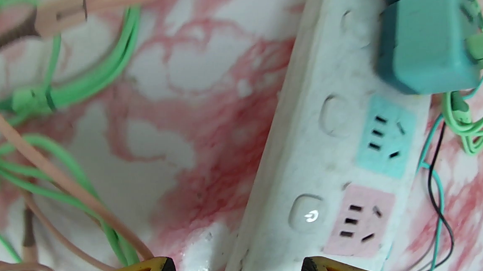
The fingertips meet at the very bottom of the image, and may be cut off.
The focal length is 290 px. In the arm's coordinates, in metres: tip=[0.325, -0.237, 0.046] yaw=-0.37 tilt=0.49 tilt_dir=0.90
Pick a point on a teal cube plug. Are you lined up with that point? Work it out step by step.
Teal cube plug: at (424, 57)
Going straight down, the gripper lands at: (208, 224)
Gap right in the picture ≈ 0.072 m
Gap up in the picture ≈ 0.073 m
Picture right, in the arm's axes = (cos(yaw), sin(yaw)) = (cos(-0.37), sin(-0.37)) = (0.932, -0.362)
Picture up, in the arm's axes = (-sin(yaw), cos(yaw)) = (0.362, 0.932)
Move = gap right × picture right + gap up × picture up = 0.072 × (0.932, -0.362) + 0.073 × (0.362, 0.932) = (0.094, 0.042) m
Target = tip + move = (0.325, -0.237) + (0.094, 0.042) = (0.419, -0.195) m
Length of the move = √(0.094² + 0.042²) = 0.103 m
Lined up (within 0.02 m)? 0.103 ≥ 0.02, so no
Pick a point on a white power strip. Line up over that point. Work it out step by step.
White power strip: at (335, 176)
Going straight down, the gripper lands at: (208, 224)
Gap right in the picture ≈ 0.050 m
Gap up in the picture ≈ 0.027 m
Picture right, in the arm's axes = (cos(yaw), sin(yaw)) = (cos(-0.37), sin(-0.37)) = (0.932, -0.362)
Picture up, in the arm's axes = (-sin(yaw), cos(yaw)) = (0.362, 0.932)
Move = gap right × picture right + gap up × picture up = 0.050 × (0.932, -0.362) + 0.027 × (0.362, 0.932) = (0.056, 0.007) m
Target = tip + move = (0.325, -0.237) + (0.056, 0.007) = (0.381, -0.230) m
Length of the move = √(0.056² + 0.007²) = 0.056 m
Lined up already (within 0.02 m)? 0.056 ≥ 0.02, so no
